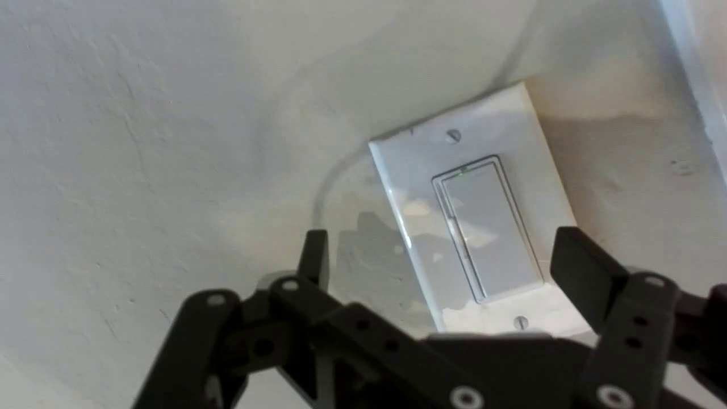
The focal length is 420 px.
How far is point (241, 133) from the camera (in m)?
0.224
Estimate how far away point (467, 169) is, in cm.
19.8
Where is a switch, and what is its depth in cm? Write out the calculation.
Position in the image: (491, 227)
Opposite edges: (465, 166), (510, 292)
Size in pixels = √((510 - 465)² + (292 - 166)²) = 134 px
True size ≈ 6.4 cm
Distance = focal length × true size / size in pixels = 420 × 6.4 / 134 = 20.1 cm
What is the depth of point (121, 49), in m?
0.233
